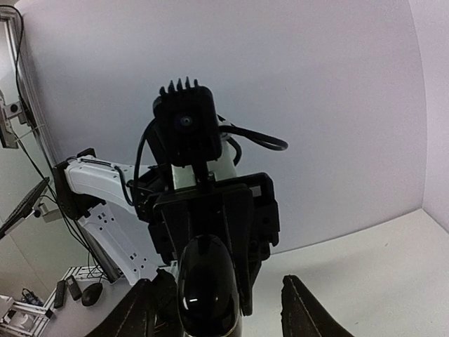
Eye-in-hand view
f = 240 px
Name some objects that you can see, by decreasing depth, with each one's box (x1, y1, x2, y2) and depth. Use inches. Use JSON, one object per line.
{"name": "black remote control", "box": [53, 280, 66, 309], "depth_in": 26.1}
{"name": "black remote control", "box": [66, 275, 82, 300], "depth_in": 25.8}
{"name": "black computer mouse", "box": [81, 282, 103, 307], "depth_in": 24.4}

